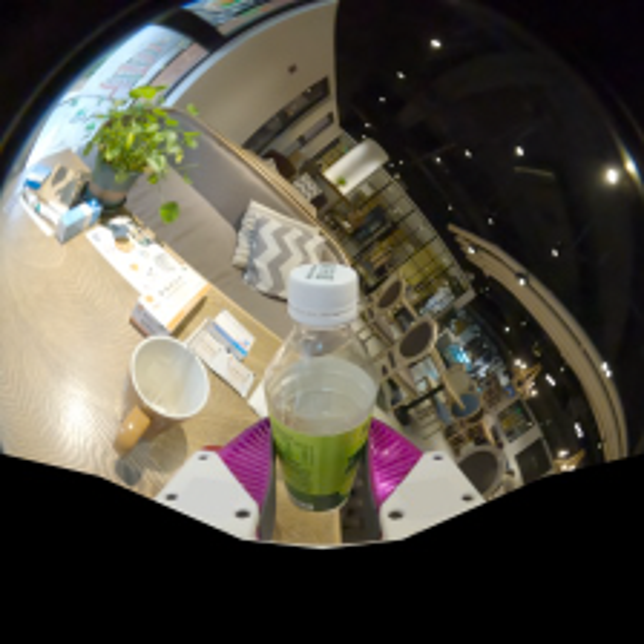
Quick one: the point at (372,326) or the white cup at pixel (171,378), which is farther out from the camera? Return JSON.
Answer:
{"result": "point at (372,326)"}
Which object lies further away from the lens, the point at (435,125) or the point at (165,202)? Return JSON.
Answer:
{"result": "point at (435,125)"}
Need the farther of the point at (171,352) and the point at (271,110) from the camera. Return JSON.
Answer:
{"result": "point at (271,110)"}
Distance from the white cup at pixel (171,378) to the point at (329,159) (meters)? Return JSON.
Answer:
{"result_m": 6.39}
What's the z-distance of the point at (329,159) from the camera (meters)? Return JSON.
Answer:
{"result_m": 5.23}
